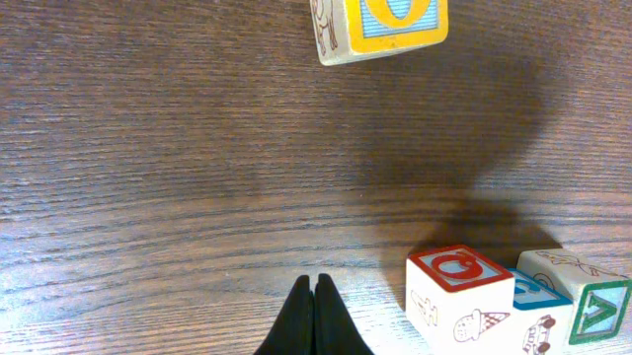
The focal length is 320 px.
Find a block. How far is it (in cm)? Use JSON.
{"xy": [365, 29], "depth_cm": 8.4}
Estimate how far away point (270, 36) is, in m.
0.106
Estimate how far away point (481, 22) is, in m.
0.125
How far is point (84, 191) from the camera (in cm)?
10.2
